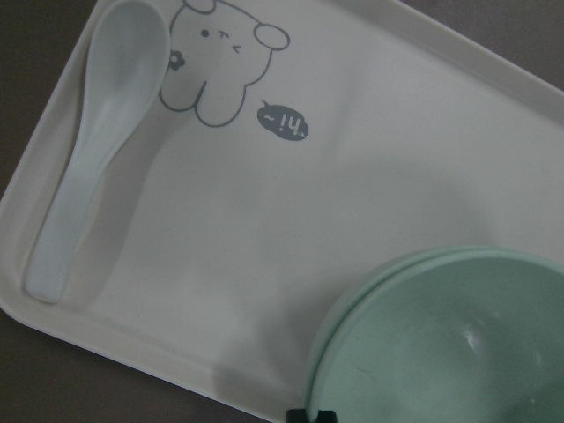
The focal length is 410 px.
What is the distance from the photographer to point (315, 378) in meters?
0.167

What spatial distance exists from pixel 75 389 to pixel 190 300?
7.1 centimetres

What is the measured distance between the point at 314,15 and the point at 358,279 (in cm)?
14.2

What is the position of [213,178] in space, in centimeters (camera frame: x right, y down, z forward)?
(-3.5, -1.8, 21.1)

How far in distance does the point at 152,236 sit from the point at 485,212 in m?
0.181

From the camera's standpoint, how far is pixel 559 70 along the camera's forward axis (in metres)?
0.236

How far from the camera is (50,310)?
7.80 inches

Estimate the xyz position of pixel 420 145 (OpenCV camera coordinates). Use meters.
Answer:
(0.076, -0.037, 0.224)

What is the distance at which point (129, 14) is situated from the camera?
18.6 centimetres

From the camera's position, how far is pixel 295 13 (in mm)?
215

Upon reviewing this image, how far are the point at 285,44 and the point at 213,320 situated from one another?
0.148 m

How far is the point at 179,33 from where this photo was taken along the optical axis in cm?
20.8

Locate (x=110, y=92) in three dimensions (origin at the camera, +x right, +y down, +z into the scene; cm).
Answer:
(-8.1, -5.7, 19.3)

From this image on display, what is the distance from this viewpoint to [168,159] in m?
0.207

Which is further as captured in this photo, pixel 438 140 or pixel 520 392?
pixel 438 140

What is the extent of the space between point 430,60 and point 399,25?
0.025m

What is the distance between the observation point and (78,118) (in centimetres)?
19.9

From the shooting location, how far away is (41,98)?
200 millimetres

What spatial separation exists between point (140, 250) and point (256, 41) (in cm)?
12.2
